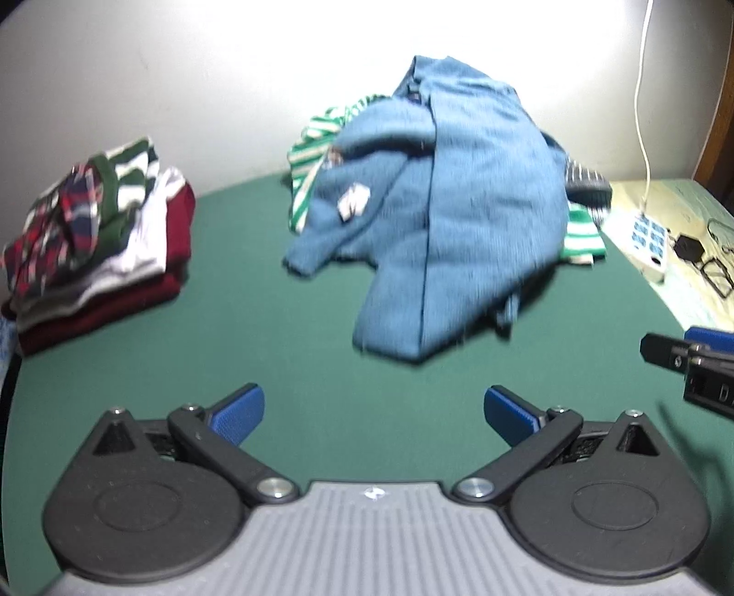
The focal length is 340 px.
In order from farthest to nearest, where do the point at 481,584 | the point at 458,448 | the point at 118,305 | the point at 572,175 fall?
1. the point at 572,175
2. the point at 118,305
3. the point at 458,448
4. the point at 481,584

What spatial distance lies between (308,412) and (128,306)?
0.232m

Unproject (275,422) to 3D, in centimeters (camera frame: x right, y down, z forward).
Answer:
(-7.4, 8.6, 22.8)

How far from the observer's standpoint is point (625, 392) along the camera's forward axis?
21.8cm

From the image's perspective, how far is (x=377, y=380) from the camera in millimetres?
247

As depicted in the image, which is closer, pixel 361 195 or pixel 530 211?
pixel 530 211

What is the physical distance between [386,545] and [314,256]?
29.1 centimetres

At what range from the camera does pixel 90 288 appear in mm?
260

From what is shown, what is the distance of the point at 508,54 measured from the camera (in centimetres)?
40.6

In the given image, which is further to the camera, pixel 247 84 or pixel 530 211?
pixel 247 84

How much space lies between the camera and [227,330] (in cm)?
28.4

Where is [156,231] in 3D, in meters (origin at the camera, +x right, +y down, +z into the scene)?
(-0.228, -0.074, 0.291)

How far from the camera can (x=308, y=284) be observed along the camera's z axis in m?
0.313

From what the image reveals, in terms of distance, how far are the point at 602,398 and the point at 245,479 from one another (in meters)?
0.261

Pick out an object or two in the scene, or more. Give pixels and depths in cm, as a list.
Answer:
- green desk (257, 321): 28.9 cm
- blue garment (459, 220): 26.6 cm

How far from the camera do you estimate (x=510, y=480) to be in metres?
0.062

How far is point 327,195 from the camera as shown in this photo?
13.22 inches

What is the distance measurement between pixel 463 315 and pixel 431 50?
1.300 feet
